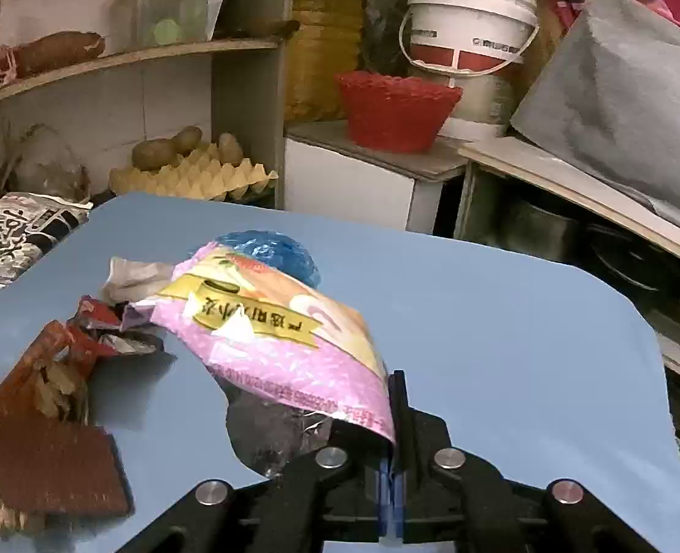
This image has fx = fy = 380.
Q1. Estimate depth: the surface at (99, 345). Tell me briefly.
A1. That's 20.9 cm.

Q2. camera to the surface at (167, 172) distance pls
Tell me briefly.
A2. It's roughly 70.6 cm from the lens.

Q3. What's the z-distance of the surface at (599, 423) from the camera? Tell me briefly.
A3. Approximately 21.8 cm.

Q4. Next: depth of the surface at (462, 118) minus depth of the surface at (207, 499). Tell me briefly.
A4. I'd say 68.4 cm.

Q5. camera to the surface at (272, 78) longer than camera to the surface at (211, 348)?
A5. yep

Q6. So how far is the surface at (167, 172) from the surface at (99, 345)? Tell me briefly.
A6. roughly 59.3 cm

